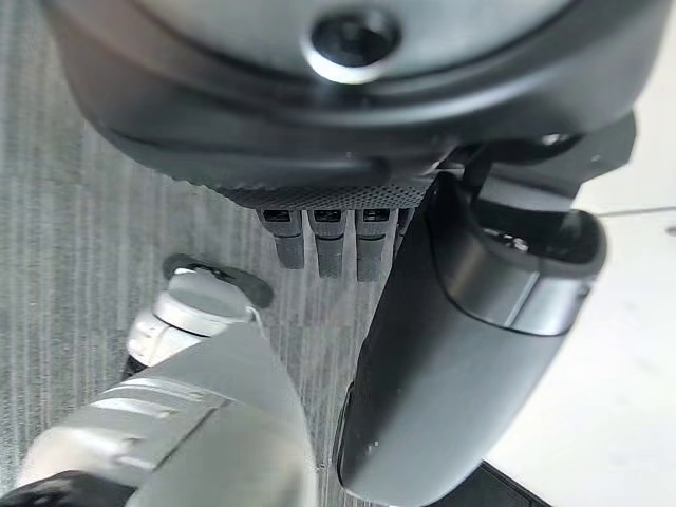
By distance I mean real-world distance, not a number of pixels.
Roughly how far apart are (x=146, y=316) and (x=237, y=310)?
2.95 inches

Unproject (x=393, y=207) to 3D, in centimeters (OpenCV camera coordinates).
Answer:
(1.5, -2.1, 11.5)

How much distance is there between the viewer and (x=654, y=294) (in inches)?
13.79

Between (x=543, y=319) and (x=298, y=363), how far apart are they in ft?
2.042

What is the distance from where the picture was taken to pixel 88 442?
3.45 inches

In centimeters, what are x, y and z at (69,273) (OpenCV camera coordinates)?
(-42.1, 1.0, 47.5)

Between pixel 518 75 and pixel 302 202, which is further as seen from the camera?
pixel 302 202

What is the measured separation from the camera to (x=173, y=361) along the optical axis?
0.157 metres

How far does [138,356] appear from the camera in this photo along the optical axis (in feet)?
0.870

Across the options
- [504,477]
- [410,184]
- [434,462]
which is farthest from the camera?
[504,477]

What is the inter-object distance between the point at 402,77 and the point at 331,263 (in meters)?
0.148

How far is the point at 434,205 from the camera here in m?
0.063

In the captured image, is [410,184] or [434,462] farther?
[410,184]

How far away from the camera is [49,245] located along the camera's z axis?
461 millimetres

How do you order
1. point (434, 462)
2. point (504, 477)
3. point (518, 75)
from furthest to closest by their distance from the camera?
point (504, 477) > point (434, 462) > point (518, 75)

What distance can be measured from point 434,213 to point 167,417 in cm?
10.8

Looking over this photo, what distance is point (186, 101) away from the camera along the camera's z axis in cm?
4.9

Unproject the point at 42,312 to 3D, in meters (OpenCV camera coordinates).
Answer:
(-0.455, 0.067, 0.467)

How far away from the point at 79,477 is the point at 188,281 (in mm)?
277

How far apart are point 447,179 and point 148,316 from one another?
292mm

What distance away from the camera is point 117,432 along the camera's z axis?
3.66 inches

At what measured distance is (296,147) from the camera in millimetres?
57
